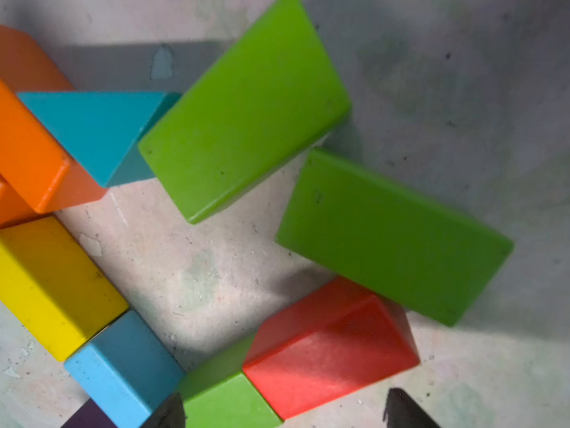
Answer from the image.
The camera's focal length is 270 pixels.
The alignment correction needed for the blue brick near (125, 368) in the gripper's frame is 0.08 m to the left and 0.02 m down.
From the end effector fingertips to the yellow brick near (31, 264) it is 0.12 m.
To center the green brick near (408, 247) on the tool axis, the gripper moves 0.04 m to the right and 0.05 m up.
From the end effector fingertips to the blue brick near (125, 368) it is 0.08 m.
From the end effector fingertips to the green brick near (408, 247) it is 0.06 m.
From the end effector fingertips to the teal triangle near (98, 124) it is 0.10 m.
